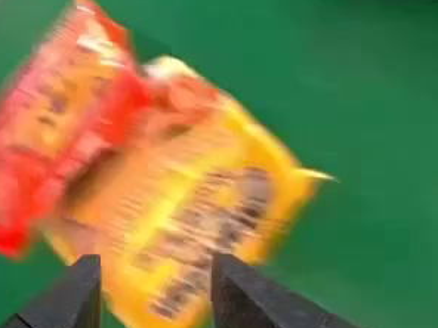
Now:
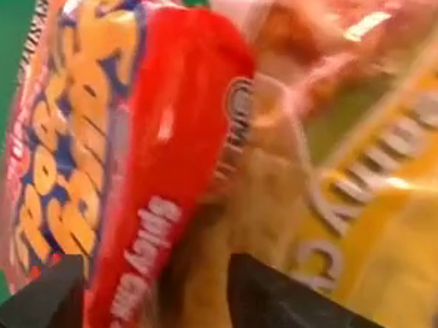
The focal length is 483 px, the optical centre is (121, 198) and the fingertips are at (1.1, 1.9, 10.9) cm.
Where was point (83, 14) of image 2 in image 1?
[93, 53]
